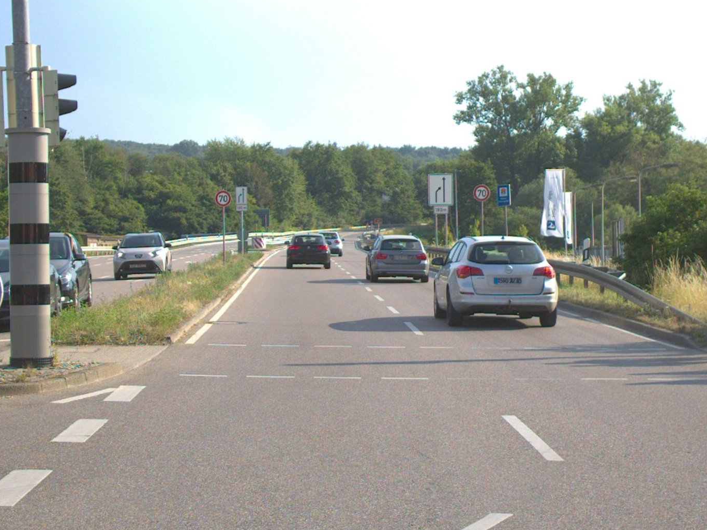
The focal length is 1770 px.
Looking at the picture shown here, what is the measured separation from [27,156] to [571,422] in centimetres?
634

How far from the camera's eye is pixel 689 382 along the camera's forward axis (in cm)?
1831

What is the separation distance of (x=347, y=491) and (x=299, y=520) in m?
1.06

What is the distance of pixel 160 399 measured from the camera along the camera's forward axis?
52.3 feet

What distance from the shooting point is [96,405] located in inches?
601

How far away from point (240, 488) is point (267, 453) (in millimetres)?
1475

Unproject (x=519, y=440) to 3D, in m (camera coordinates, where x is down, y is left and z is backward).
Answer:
(1.29, -1.23, -13.18)

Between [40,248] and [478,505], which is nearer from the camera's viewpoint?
[478,505]

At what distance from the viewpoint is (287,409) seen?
49.6ft

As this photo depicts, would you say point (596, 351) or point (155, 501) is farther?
point (596, 351)

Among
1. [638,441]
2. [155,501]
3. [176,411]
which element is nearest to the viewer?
[155,501]

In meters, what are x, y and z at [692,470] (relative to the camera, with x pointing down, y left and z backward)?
(1.31, -2.18, -11.41)

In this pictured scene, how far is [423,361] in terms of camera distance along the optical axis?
20722 mm

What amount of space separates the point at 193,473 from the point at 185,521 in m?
1.73

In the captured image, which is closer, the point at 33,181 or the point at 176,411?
the point at 176,411

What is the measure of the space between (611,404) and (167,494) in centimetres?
662

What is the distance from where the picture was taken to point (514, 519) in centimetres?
949

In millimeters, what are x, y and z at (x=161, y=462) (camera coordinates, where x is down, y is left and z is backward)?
(1297, 1274, -11740)

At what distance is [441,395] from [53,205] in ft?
14.1

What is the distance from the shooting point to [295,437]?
43.4 ft

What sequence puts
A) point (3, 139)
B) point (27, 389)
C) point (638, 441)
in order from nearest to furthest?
1. point (638, 441)
2. point (27, 389)
3. point (3, 139)

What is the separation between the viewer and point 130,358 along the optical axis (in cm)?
2033

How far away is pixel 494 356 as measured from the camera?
21725mm
